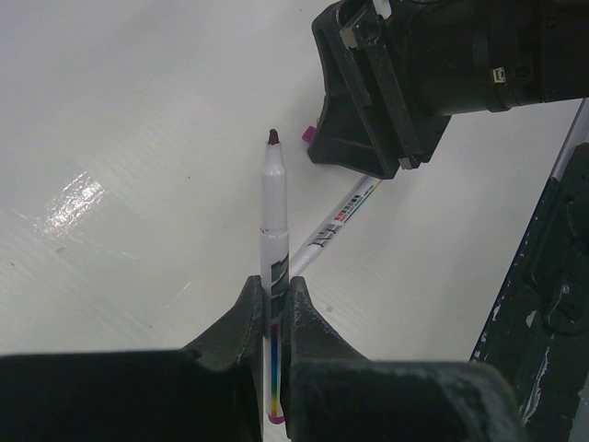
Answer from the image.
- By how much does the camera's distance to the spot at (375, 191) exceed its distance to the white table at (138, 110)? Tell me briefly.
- I'd say 2.1 in.
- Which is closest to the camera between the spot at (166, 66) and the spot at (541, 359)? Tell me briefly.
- It's the spot at (166, 66).
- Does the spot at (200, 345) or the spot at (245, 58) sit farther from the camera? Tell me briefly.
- The spot at (245, 58) is further.
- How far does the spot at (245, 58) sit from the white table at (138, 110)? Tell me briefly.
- Estimated: 3.7 in.
